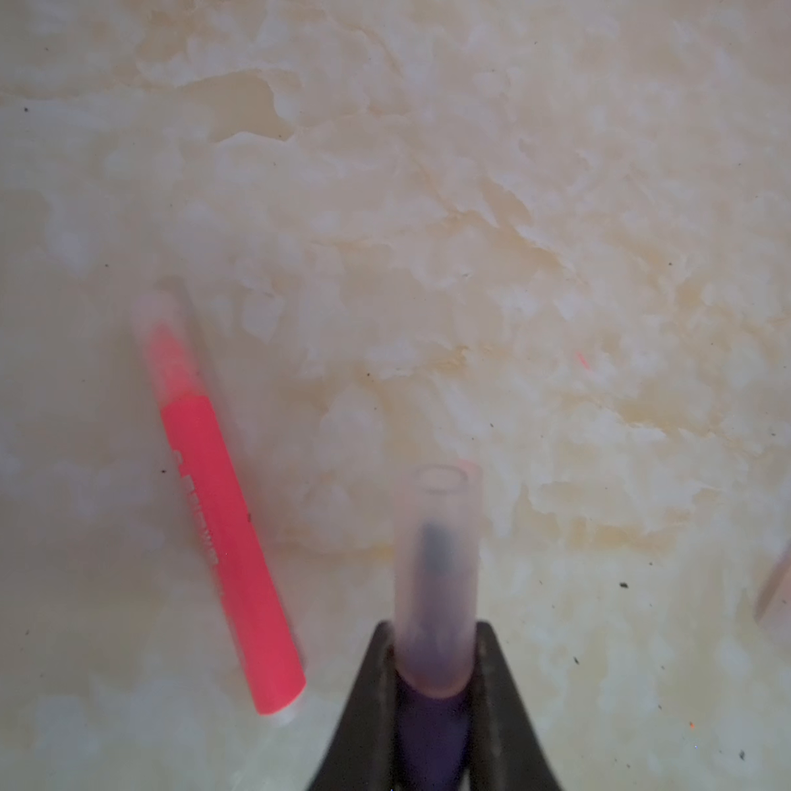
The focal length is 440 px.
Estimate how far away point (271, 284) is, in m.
0.165
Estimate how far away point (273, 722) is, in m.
0.142
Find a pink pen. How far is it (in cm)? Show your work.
Position in the image: (194, 435)
Edge pixels: (149, 293), (285, 707)
Size in the image = sqrt((285 - 149)^2 + (707 - 293)^2) = 436 px
Real size: about 13.4 cm
Distance = focal length * real size / size in the image = 440 * 13.4 / 436 = 13.5 cm
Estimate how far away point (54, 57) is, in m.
0.160
